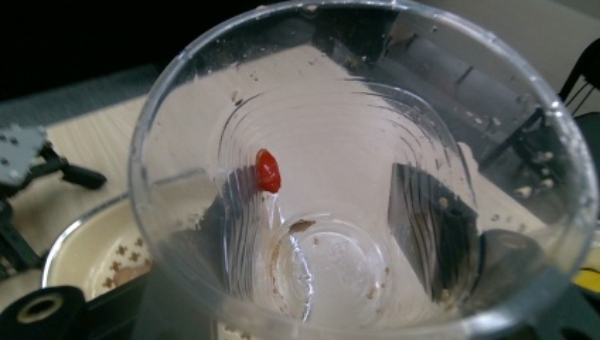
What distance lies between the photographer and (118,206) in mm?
216

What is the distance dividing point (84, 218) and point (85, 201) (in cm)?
16.9

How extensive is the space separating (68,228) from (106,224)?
0.071 ft

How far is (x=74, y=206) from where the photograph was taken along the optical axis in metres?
0.34

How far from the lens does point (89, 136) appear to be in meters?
0.41

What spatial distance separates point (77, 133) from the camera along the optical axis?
40.7 cm

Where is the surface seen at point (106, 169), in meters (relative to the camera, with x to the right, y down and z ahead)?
(-0.237, -0.002, 0.378)

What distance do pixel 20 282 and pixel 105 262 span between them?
0.12 m

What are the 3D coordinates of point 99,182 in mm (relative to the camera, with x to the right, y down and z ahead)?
(-229, 13, 350)

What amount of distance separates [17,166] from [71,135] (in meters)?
0.13

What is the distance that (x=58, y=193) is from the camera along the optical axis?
34.5cm

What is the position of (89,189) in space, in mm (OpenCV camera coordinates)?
(-243, 21, 355)

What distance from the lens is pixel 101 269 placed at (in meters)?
0.21

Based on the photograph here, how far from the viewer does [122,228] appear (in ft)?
0.72

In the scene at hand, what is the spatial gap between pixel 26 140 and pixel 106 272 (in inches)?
7.66

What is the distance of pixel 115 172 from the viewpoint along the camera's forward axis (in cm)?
37.6

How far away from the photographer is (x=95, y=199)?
0.35m

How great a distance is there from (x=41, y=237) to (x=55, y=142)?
14.3cm
